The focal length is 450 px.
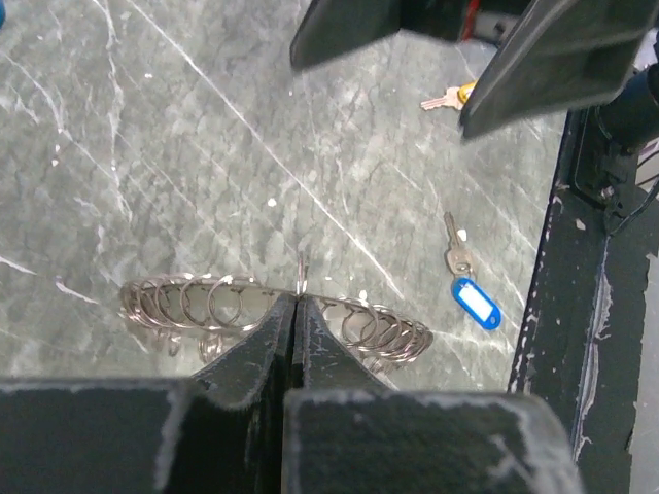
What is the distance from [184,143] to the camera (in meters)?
0.317

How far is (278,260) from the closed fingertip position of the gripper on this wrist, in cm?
16.7

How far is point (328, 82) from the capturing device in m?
0.374

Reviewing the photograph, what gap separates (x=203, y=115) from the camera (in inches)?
12.92

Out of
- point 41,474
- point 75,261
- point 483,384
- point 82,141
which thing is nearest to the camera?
point 41,474

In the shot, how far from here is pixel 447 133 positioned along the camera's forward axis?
1.308 feet

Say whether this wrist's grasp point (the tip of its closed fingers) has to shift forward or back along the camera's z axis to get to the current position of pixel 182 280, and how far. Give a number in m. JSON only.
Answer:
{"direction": "forward", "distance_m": 0.137}

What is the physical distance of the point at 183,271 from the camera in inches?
11.43

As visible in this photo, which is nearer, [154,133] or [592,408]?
[154,133]

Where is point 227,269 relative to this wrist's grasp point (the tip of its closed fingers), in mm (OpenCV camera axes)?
(-59, -3, 151)

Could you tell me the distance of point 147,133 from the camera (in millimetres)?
310

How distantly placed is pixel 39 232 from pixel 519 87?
0.275 m

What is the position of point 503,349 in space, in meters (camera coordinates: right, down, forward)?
(0.136, 0.080, 0.351)

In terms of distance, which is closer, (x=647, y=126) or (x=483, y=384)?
(x=483, y=384)

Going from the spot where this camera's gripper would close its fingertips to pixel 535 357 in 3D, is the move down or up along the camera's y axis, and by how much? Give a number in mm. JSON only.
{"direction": "down", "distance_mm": 70}

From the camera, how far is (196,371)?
0.274 metres

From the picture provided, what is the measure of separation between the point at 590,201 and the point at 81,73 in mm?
445

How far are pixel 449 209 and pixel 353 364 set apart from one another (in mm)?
308

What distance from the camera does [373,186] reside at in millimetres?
357

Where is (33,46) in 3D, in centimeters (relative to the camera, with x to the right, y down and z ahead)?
(-20.7, -14.0, 30.2)

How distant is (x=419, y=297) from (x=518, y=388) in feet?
0.342

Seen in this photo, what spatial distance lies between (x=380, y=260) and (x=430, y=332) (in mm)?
65

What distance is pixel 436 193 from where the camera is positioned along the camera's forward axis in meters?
0.375

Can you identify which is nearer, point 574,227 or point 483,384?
point 483,384

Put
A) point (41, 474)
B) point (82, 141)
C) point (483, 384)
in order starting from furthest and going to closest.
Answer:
point (483, 384), point (82, 141), point (41, 474)

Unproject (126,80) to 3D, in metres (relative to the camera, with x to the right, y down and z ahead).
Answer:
(-0.147, -0.120, 0.317)

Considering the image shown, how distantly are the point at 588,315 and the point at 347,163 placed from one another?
9.70 inches
